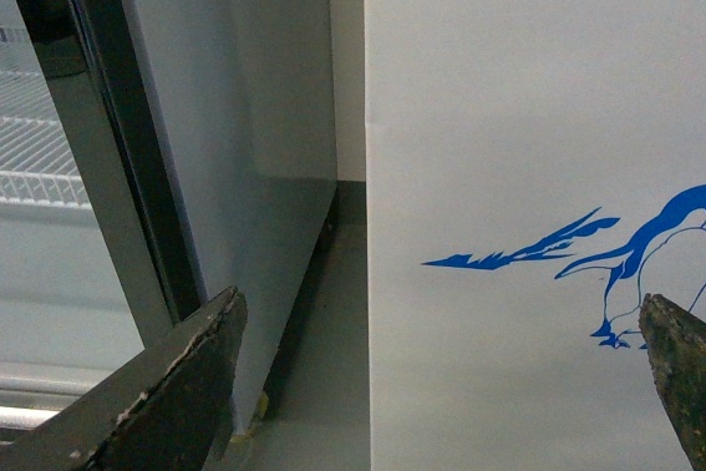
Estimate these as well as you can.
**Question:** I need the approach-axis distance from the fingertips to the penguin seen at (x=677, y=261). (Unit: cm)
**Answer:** approximately 15.9 cm

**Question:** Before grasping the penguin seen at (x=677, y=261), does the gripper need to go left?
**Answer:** nope

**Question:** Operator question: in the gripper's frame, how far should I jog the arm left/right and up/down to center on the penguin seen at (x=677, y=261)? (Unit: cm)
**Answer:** right 15.8 cm / down 10.7 cm

